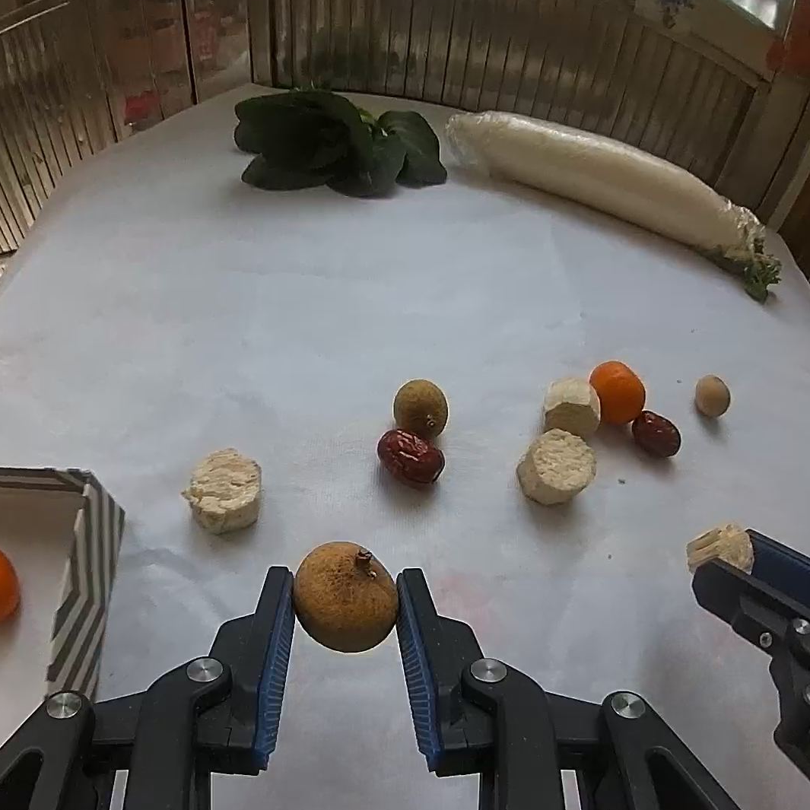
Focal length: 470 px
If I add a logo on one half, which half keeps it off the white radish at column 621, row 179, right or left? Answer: Left.
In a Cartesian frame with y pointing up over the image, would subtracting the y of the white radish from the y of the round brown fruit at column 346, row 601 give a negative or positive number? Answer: Negative.
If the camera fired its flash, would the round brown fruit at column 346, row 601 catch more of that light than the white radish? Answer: Yes.
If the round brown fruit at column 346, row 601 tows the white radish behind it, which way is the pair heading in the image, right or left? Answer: Left.
